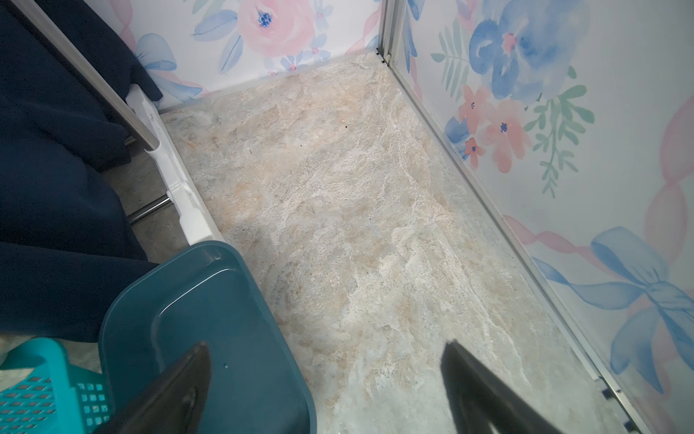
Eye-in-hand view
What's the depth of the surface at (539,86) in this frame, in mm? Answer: Approx. 280mm
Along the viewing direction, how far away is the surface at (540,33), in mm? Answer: Approx. 263mm
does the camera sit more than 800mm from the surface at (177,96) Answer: No
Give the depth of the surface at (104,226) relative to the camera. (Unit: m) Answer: Approx. 0.285m
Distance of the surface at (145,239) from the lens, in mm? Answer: Approx. 374mm
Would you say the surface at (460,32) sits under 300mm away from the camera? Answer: No
